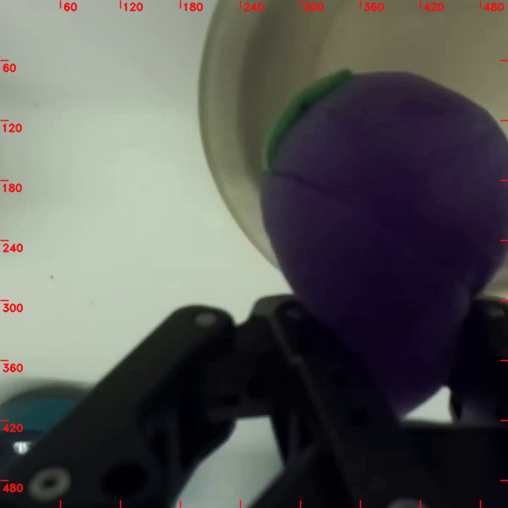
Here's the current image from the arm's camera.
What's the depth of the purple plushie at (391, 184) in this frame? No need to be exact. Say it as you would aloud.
Thirteen centimetres

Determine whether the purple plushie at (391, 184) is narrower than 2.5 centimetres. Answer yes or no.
No

